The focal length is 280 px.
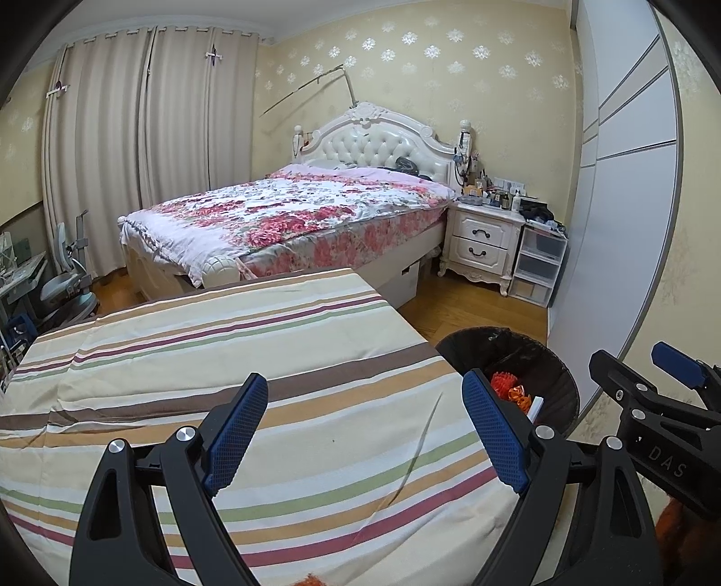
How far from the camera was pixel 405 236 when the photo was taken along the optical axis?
134.5 centimetres

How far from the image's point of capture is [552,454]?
0.056 meters

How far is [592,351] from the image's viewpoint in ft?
1.920

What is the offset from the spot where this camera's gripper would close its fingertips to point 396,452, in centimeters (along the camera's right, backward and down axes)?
(2.7, -8.0, 9.3)

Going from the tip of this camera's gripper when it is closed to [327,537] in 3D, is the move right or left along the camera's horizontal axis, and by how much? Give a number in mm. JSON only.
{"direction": "left", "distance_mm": 26}

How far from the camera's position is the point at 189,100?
1812 mm

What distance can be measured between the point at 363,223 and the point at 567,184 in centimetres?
170.1

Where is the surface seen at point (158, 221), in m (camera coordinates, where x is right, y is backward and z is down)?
(-0.885, -0.910, -0.351)

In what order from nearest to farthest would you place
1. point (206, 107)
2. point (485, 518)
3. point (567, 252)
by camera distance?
point (485, 518) → point (567, 252) → point (206, 107)

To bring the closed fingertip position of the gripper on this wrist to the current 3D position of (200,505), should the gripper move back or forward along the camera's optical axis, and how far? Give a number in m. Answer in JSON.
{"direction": "back", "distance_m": 0.089}

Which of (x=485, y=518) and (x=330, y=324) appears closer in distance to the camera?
(x=485, y=518)

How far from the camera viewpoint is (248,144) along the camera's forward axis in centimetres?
268.1

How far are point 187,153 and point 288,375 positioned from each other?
296.7cm

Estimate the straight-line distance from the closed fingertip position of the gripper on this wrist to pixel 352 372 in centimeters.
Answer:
17.0

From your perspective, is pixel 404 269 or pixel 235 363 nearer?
pixel 235 363

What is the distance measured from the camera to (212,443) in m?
0.064

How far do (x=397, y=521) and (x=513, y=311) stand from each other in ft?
5.665

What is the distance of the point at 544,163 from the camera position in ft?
5.110

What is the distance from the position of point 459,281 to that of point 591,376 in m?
1.921

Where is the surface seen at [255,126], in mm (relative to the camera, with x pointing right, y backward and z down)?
(-1318, -2657, -2121)

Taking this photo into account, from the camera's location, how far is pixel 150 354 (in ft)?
0.954

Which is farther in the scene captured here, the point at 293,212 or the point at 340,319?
the point at 293,212

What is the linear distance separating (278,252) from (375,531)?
688mm

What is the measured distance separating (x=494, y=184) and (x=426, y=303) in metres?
1.133

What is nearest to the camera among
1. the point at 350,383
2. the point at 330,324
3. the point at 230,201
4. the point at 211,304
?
the point at 350,383

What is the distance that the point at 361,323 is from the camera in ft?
1.228

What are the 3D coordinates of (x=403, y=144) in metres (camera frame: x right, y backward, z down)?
(0.327, -2.036, -1.326)
